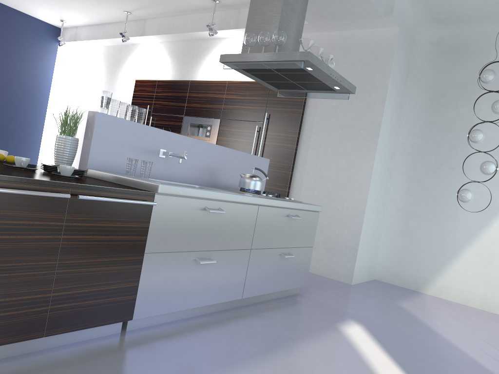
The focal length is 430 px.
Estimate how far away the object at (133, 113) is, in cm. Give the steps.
Edges: (133, 105), (131, 120)
Real size ≈ 11.9 cm
Size in pixels = √((133 - 131)² + (120 - 105)²) = 15 px
Depth = focal length × real size / size in pixels = 430 × 11.9 / 15 = 341.1 cm
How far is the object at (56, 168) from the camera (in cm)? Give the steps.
Edges: (40, 167), (86, 173)
Real size ≈ 28.4 cm
Size in pixels = √((86 - 40)² + (173 - 167)²) = 46 px
Depth = focal length × real size / size in pixels = 430 × 28.4 / 46 = 265.5 cm
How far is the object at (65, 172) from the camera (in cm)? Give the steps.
Edges: (51, 172), (80, 177)
Real size ≈ 16.5 cm
Size in pixels = √((80 - 51)² + (177 - 172)²) = 29 px
Depth = focal length × real size / size in pixels = 430 × 16.5 / 29 = 244.7 cm
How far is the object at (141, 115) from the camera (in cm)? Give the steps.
Edges: (142, 107), (139, 123)
Real size ≈ 11.9 cm
Size in pixels = √((142 - 139)² + (123 - 107)²) = 16 px
Depth = focal length × real size / size in pixels = 430 × 11.9 / 16 = 319.8 cm
